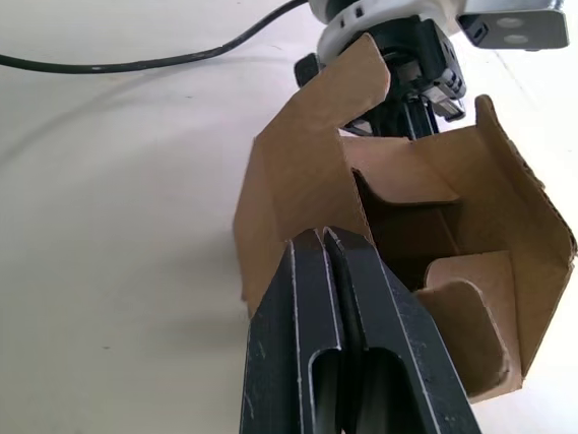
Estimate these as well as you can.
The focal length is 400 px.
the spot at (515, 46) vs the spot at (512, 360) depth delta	7.0 centimetres
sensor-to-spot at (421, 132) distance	16.8 centimetres
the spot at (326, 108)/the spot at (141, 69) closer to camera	the spot at (326, 108)
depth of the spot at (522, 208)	10.3 centimetres
